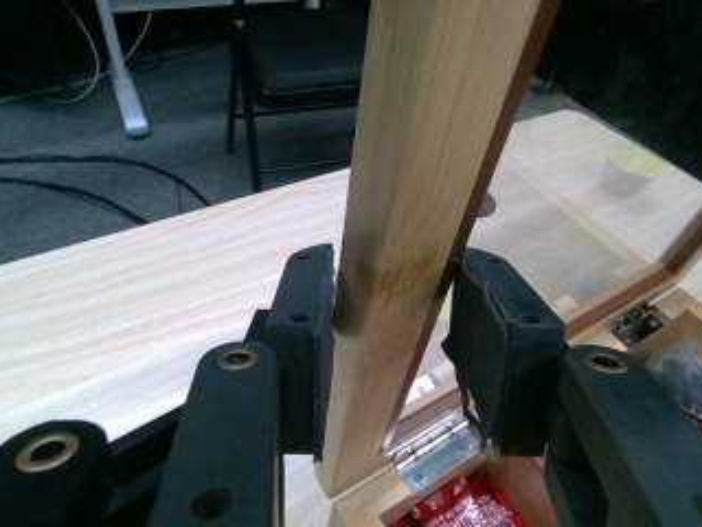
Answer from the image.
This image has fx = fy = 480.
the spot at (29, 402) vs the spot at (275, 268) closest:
The spot at (29, 402).
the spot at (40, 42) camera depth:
1389 millimetres.
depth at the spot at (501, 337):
77 millimetres.
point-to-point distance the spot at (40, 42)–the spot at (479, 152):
1722 millimetres.
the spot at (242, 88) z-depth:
1038 millimetres.
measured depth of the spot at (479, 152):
81 millimetres.
